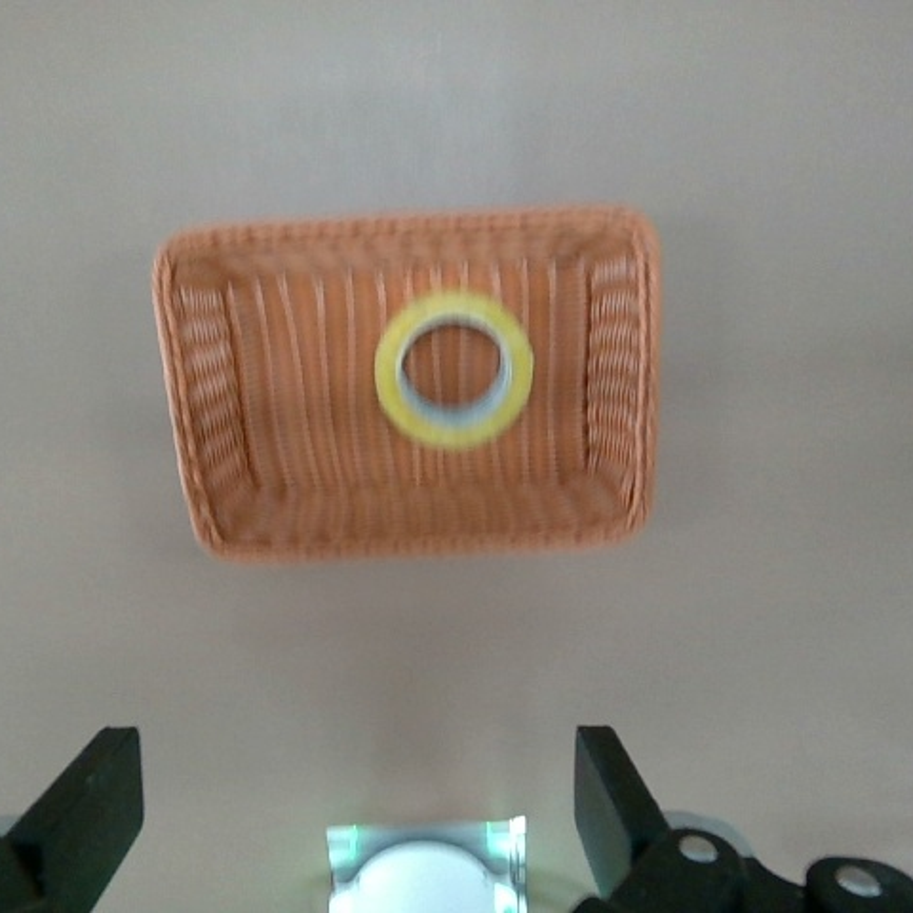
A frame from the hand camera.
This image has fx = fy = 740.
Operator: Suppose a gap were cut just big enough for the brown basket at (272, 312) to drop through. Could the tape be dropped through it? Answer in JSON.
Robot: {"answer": "yes"}
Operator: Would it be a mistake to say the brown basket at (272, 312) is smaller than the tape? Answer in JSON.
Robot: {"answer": "yes"}
